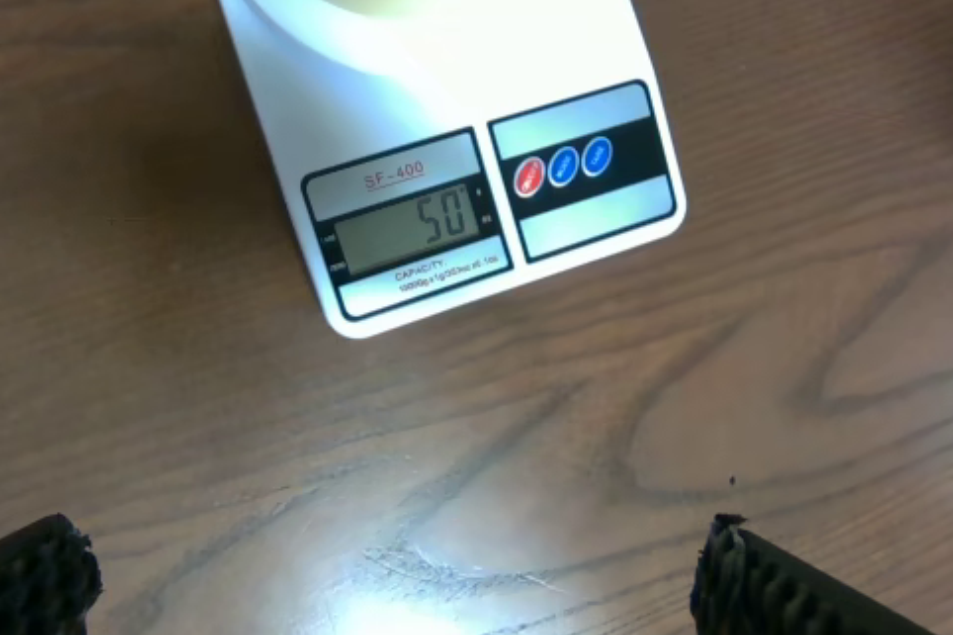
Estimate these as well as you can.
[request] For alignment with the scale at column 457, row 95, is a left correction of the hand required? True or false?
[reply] False.
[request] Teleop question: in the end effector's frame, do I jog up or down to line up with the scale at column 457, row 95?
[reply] It's up.
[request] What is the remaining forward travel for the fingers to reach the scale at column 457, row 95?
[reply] Looks like 18.1 cm.
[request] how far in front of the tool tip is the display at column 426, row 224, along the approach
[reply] 16.2 cm forward.
